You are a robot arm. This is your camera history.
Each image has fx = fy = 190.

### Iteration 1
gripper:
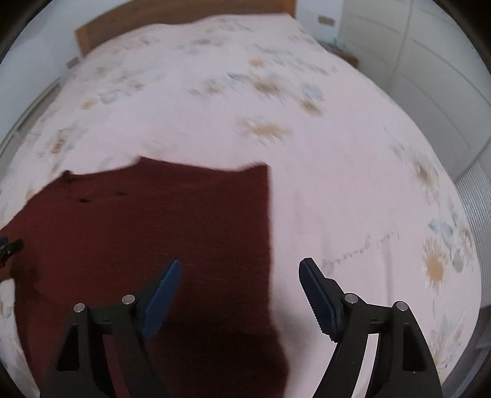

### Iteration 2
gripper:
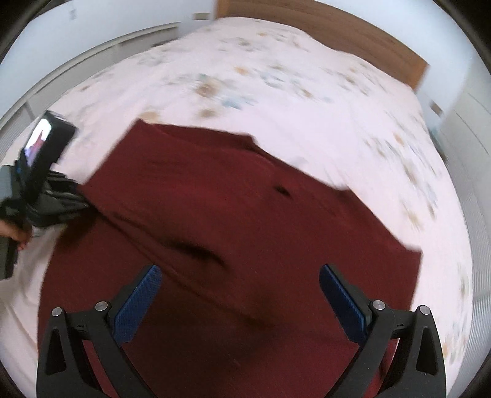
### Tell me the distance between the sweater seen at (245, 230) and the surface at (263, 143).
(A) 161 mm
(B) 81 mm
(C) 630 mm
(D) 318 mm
(A) 161 mm

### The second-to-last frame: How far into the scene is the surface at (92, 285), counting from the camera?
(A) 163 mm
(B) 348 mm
(A) 163 mm

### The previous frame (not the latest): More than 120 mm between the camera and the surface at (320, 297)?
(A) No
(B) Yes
(A) No

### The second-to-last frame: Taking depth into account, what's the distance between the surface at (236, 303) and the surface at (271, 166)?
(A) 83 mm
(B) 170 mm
(B) 170 mm

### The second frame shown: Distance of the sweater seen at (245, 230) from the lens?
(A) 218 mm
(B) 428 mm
(A) 218 mm

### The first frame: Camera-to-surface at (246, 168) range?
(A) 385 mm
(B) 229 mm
(B) 229 mm

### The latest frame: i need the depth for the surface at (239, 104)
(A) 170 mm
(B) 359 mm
(B) 359 mm

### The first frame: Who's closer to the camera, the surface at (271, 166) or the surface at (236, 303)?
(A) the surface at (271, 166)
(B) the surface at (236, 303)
(B) the surface at (236, 303)

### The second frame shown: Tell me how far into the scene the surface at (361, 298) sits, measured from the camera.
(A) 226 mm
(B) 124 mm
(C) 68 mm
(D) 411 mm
(C) 68 mm

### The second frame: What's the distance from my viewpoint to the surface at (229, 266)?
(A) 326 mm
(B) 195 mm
(B) 195 mm

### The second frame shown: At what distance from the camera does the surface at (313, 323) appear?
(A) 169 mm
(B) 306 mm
(A) 169 mm

